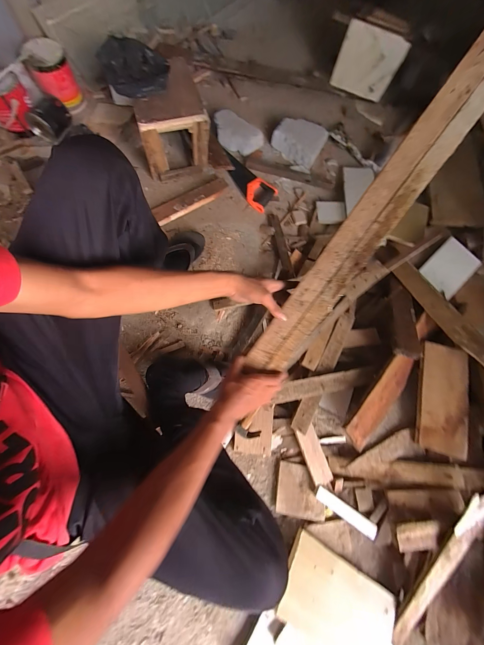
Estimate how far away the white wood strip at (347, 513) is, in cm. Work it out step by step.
Edge pixels: (316, 490), (376, 535)
Real span ≈ 19.9 cm
Span in pixels = √((376 - 316)² + (535 - 490)²) = 75 px
Focal length ≈ 240 px
Distance from the camera = focal length × real span / span in pixels = 240 × 19.9 / 75 = 63.7 cm
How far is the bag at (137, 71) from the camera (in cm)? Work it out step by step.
Edge pixels: (99, 67), (169, 67)
Real span ≈ 22.8 cm
Span in pixels = 169 - 99 = 70 px
Distance from the camera = focal length × real span / span in pixels = 240 × 22.8 / 70 = 78.2 cm
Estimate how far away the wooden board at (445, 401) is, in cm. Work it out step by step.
Edge pixels: (443, 345), (441, 455)
Real span ≈ 31.3 cm
Span in pixels = √((443 - 441)² + (455 - 345)²) = 110 px
Distance from the camera = focal length × real span / span in pixels = 240 × 31.3 / 110 = 68.3 cm
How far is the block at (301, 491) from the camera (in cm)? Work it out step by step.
Edge pixels: (300, 463), (300, 520)
Real span ≈ 15.4 cm
Span in pixels = 520 - 463 = 57 px
Distance from the camera = focal length × real span / span in pixels = 240 × 15.4 / 57 = 64.8 cm
